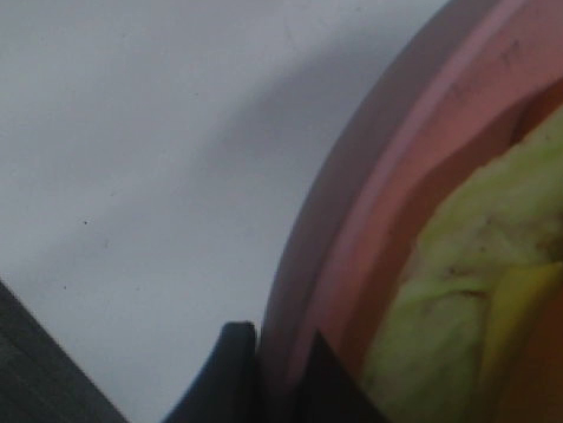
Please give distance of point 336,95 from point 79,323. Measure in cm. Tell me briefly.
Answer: Straight line: 16.6 centimetres.
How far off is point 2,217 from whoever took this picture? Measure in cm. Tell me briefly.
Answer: 23.8 centimetres.
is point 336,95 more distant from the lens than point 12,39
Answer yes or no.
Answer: yes
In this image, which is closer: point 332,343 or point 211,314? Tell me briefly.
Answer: Point 332,343, by the look of it.
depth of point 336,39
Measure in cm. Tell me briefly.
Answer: 29.1 centimetres, roughly.
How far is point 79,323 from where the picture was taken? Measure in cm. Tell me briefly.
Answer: I'd say 26.6 centimetres.
